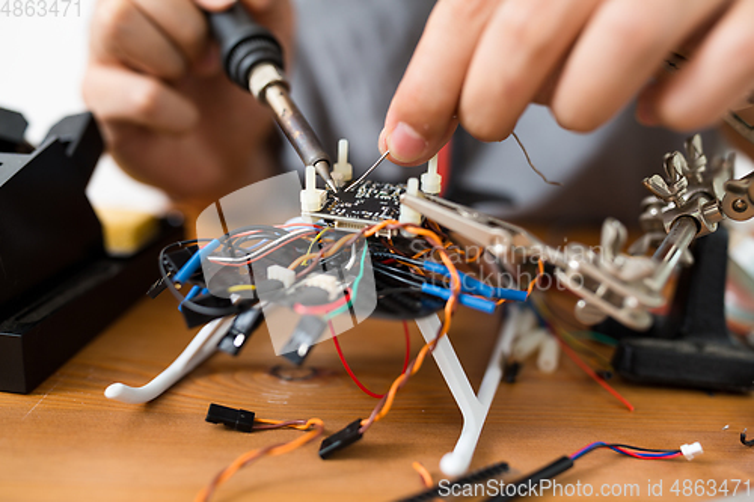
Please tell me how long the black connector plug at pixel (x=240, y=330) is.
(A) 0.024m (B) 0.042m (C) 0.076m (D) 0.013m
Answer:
A
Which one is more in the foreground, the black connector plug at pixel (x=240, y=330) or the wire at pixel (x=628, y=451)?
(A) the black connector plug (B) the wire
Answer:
B
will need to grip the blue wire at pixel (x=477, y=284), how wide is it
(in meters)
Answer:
0.005m
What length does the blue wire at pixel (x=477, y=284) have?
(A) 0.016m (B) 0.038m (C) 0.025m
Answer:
B
